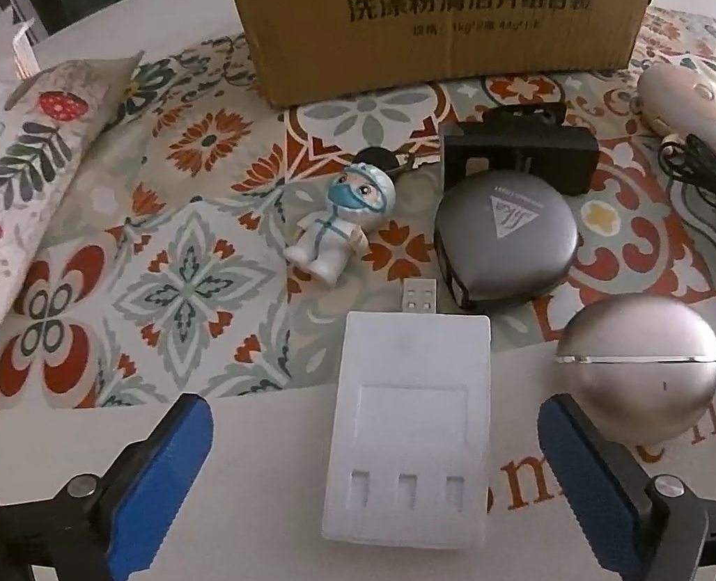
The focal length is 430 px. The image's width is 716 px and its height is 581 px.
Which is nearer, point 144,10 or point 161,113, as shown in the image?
point 161,113

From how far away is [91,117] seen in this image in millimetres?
229

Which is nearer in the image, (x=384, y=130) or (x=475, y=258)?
(x=475, y=258)

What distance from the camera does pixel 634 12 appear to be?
17.1cm

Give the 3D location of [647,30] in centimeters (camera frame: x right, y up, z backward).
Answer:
(24.2, 21.9, -24.9)

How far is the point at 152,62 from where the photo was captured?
0.302 meters

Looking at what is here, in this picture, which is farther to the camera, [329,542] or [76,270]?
[76,270]

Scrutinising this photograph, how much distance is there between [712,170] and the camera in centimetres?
14.7

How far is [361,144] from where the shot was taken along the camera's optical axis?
207 mm

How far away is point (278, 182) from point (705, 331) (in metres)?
0.194

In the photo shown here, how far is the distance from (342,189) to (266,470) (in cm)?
10.7

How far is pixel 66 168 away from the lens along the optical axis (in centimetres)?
20.9

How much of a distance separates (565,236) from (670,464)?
9.4 centimetres

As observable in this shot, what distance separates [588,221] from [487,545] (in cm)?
13.7

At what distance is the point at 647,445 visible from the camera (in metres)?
0.120

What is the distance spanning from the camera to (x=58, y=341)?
176mm

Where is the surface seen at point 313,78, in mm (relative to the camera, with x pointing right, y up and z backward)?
(-24, 111, -205)
